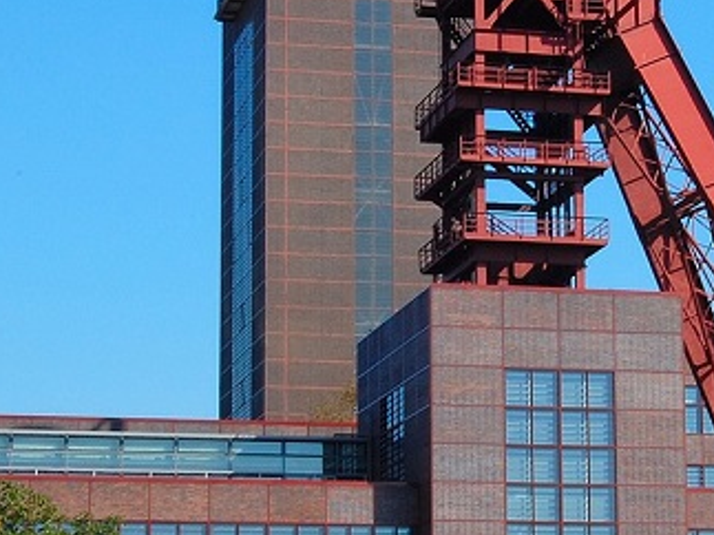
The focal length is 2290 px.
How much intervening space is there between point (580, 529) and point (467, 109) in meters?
14.9

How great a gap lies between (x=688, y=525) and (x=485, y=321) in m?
10.3

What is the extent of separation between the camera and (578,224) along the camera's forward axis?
78.6 metres

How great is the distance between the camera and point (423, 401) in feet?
251

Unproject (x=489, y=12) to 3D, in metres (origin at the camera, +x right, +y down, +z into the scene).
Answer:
(4.61, -8.87, 79.37)

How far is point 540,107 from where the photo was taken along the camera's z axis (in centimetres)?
7903

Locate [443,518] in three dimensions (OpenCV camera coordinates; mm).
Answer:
(2834, 8253, 75049)

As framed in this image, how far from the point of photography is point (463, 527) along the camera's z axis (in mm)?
75067

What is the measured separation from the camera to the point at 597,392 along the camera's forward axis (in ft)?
250

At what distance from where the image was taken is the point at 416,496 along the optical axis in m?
77.2

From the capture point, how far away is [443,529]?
75044 mm

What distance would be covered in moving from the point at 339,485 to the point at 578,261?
11.4 meters

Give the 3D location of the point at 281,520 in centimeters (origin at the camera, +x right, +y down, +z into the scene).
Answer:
(-250, 845, 7651)

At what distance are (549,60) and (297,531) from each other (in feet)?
60.6

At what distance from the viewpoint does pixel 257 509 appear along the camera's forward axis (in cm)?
7638

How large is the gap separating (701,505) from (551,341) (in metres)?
8.29

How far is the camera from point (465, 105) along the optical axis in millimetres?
78257

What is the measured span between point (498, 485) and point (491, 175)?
1123cm
